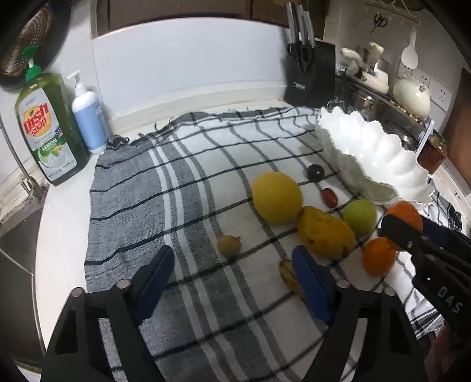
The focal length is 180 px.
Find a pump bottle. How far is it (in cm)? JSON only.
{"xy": [88, 117], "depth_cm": 23.4}
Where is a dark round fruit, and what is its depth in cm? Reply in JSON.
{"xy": [316, 172], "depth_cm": 24.9}
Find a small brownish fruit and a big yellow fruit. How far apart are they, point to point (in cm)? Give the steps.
Small brownish fruit: pixel (230, 245), depth ≈ 17.2 cm
Big yellow fruit: pixel (277, 197), depth ≈ 17.8 cm
Difference across the image ≈ 6.7 cm
Depth difference = 17.8 − 17.2 = 0.6 cm
Distance = √(difference across the image² + depth difference²) = √(6.7² + 0.6²) = 6.7 cm
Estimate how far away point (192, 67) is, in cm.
33.7
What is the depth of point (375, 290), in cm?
14.6
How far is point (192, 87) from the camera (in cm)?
37.7
